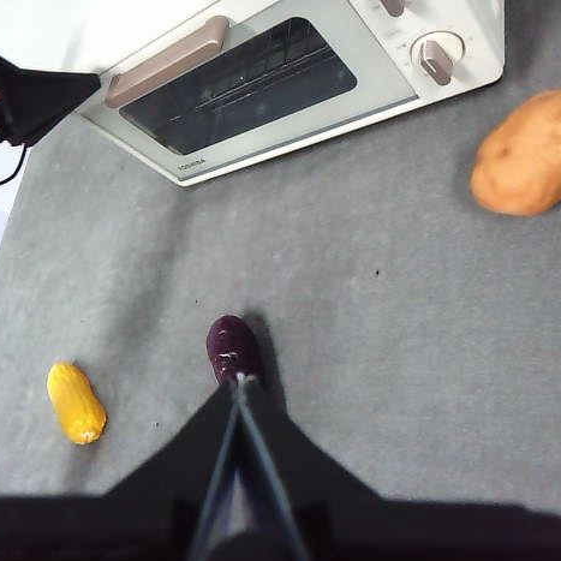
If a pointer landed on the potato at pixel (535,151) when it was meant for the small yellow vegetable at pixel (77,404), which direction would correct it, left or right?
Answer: left
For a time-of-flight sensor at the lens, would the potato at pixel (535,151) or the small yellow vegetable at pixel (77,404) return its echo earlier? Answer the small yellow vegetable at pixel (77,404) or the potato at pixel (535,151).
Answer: the potato
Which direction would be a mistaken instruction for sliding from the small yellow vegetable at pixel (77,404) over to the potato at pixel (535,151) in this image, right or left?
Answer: left
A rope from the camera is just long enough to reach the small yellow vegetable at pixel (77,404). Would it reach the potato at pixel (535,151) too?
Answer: yes
